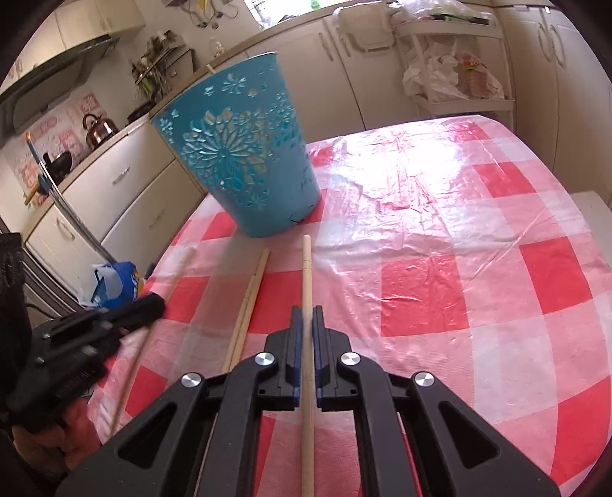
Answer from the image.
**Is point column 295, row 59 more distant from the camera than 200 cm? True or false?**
false

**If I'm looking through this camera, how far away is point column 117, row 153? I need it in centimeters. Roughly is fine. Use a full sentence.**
Point column 117, row 153 lies at roughly 85 cm from the camera.

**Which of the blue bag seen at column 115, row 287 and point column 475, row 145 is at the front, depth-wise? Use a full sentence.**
In the depth comparison of the blue bag seen at column 115, row 287 and point column 475, row 145, the closer one is point column 475, row 145.

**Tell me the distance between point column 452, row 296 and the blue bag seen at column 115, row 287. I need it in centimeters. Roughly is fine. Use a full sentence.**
The direct distance between point column 452, row 296 and the blue bag seen at column 115, row 287 works out to 84 cm.

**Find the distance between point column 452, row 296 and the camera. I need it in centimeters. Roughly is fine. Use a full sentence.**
Point column 452, row 296 has a depth from the camera of 13 cm.

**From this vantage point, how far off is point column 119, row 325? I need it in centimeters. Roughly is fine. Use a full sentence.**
The range from the camera to point column 119, row 325 is 11 cm.

